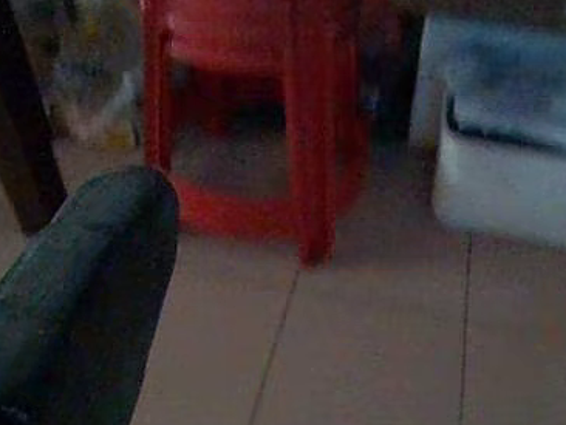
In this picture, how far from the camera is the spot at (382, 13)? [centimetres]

113.9 centimetres.

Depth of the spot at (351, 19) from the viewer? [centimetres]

87.6 centimetres.

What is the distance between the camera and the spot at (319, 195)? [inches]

38.2 inches.

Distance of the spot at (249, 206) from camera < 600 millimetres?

No.

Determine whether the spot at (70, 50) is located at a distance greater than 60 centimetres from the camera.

Yes.

